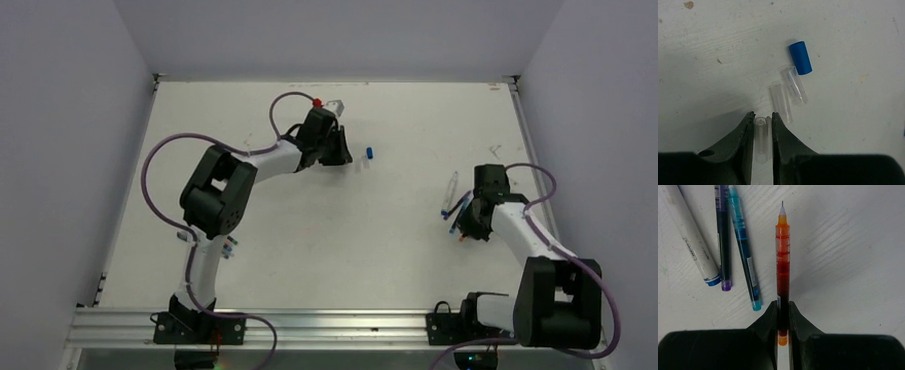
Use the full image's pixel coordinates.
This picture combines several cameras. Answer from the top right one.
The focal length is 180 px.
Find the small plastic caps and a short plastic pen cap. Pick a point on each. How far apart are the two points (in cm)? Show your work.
Small plastic caps: pixel (794, 85), depth ~ 18.5 cm
Short plastic pen cap: pixel (800, 57), depth ~ 17.3 cm
Difference across the image ~ 2.8 cm
Depth difference = 18.5 - 17.3 = 1.2 cm
Distance = sqrt(difference across the image**2 + depth difference**2) = sqrt(2.8**2 + 1.2**2) = 3.0 cm
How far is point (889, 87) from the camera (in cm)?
26.7
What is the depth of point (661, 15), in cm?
12.7
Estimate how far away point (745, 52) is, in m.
0.158
